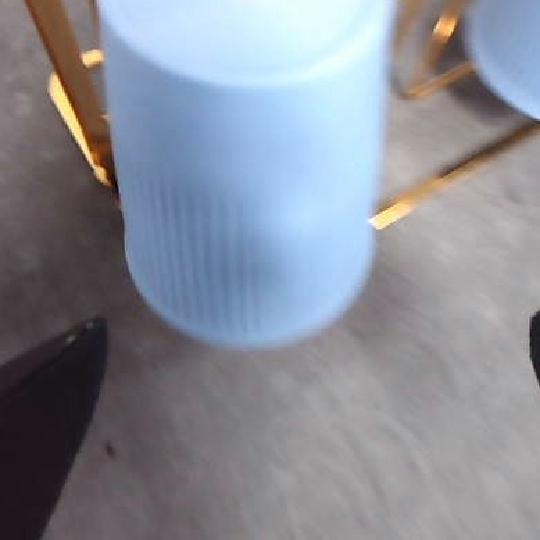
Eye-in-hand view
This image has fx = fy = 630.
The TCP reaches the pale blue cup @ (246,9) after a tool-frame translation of 0.5 in left, 2.6 in up and 0.4 in forward.
